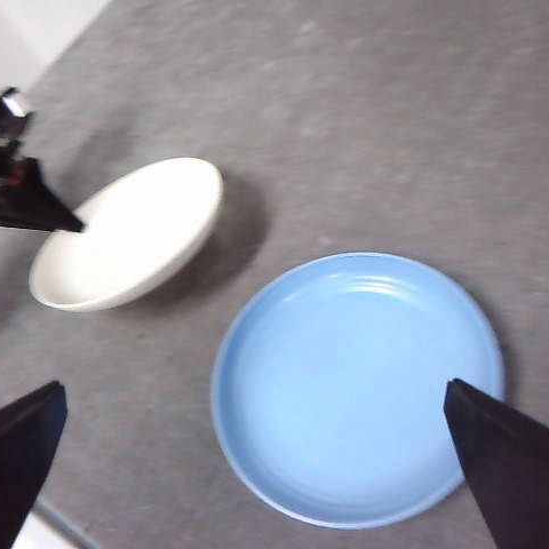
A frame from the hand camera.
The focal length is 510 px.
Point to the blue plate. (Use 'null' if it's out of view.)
(361,390)
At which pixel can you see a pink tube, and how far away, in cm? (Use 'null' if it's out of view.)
null
